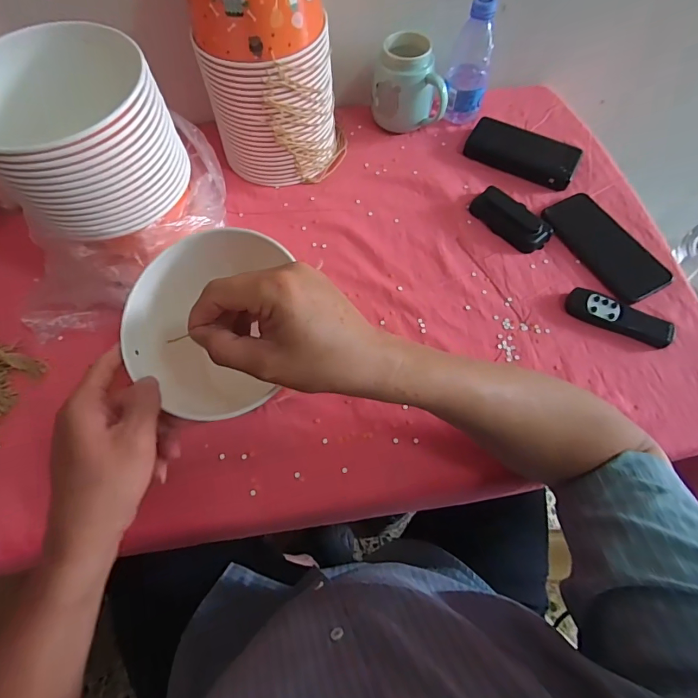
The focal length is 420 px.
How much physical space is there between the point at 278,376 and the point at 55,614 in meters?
0.21

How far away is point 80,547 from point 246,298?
197 millimetres

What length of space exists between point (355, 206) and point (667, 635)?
20.30 inches

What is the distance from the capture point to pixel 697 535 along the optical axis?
29.1 centimetres

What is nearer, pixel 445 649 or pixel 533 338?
pixel 445 649

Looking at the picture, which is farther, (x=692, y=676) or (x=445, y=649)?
(x=445, y=649)

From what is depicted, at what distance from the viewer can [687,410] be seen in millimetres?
472

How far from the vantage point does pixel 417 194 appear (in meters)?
0.58

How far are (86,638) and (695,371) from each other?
630 millimetres

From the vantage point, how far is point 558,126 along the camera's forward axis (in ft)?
2.11

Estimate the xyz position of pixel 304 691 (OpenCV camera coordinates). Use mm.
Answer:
(-32, 240, 317)

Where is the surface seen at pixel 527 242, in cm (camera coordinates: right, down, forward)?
(23.4, -14.1, 54.9)

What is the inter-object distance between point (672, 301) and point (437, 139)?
1.266 feet

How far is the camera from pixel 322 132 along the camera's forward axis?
0.56m

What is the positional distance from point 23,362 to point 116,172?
258mm

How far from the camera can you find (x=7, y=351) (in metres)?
0.48

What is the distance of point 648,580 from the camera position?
0.27m

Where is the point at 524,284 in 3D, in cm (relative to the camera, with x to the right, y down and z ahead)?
(22.0, -8.4, 53.1)

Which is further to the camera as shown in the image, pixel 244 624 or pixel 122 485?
pixel 244 624

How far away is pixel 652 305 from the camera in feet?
1.73

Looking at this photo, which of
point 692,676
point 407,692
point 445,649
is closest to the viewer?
point 692,676

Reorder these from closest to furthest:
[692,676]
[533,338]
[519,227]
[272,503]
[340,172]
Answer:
[692,676], [272,503], [533,338], [519,227], [340,172]

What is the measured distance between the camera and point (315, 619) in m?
0.40
